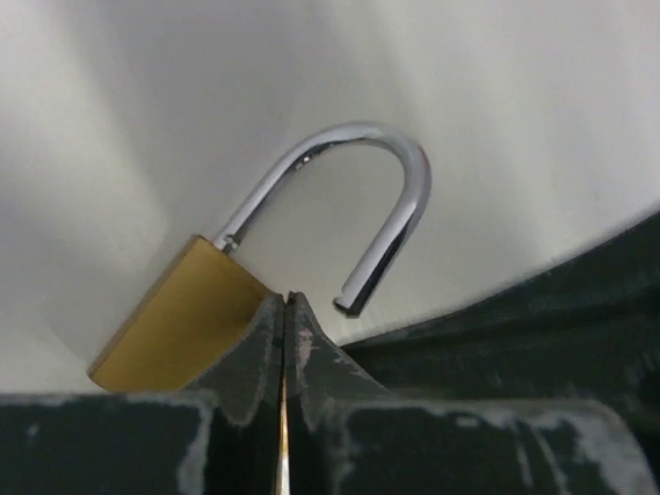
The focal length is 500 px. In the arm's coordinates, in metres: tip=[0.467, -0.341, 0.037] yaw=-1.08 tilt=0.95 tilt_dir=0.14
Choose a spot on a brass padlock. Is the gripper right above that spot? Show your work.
Brass padlock: pixel (187, 324)
Where the gripper would land: (258, 294)
Gap right in the picture ≈ -0.029 m
Gap up in the picture ≈ -0.005 m
Picture right, in the arm's axes = (cos(yaw), sin(yaw)) = (cos(-1.08), sin(-1.08)) = (0.471, -0.882)
Picture up, in the arm's axes = (-sin(yaw), cos(yaw)) = (0.882, 0.471)
Move = gap right * picture right + gap up * picture up = -0.029 * (0.471, -0.882) + (-0.005) * (0.882, 0.471) = (-0.018, 0.023) m
Target = tip + move = (0.467, -0.341) + (-0.018, 0.023) = (0.449, -0.318) m
Length of the move = sqrt((-0.018)^2 + 0.023^2) = 0.029 m
Lined up (within 0.02 m)? 0.029 >= 0.02, so no
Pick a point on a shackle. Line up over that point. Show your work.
Shackle: pixel (381, 136)
Where the gripper would land: (258, 294)
Gap right in the picture ≈ 0.049 m
Gap up in the picture ≈ 0.056 m
Picture right, in the arm's axes = (cos(yaw), sin(yaw)) = (cos(-1.08), sin(-1.08)) = (0.471, -0.882)
Picture up, in the arm's axes = (-sin(yaw), cos(yaw)) = (0.882, 0.471)
Move = gap right * picture right + gap up * picture up = 0.049 * (0.471, -0.882) + 0.056 * (0.882, 0.471) = (0.072, -0.017) m
Target = tip + move = (0.467, -0.341) + (0.072, -0.017) = (0.539, -0.358) m
Length of the move = sqrt(0.072^2 + (-0.017)^2) = 0.074 m
Lined up before the move (within 0.02 m)? 0.074 >= 0.02, so no
